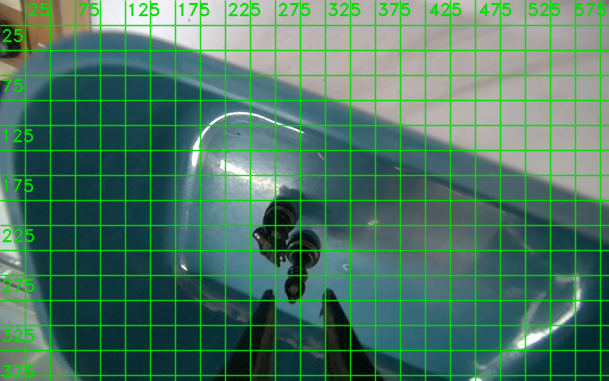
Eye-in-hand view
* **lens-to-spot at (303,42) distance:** 3.7 inches
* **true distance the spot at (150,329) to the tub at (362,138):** 6.2 inches
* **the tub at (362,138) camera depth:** 1.5 inches
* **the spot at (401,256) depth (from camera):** 4.6 inches
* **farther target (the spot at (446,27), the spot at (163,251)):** the spot at (163,251)
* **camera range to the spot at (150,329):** 4.9 inches
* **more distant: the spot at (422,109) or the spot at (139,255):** the spot at (139,255)
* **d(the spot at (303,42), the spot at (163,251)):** 5.5 inches
